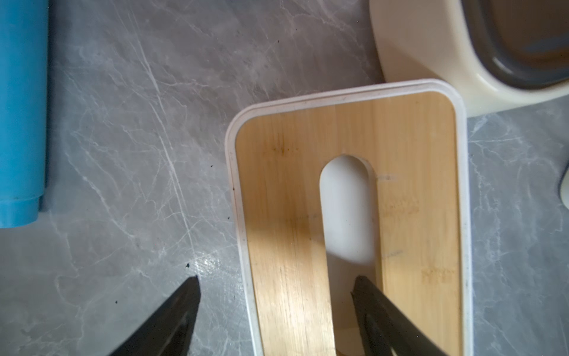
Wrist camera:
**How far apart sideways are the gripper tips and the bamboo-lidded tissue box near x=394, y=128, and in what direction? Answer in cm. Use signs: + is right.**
6.1

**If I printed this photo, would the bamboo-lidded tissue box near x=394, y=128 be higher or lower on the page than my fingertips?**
higher

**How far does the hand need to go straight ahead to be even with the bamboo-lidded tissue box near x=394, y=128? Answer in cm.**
4.1

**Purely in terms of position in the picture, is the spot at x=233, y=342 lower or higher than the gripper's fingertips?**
lower

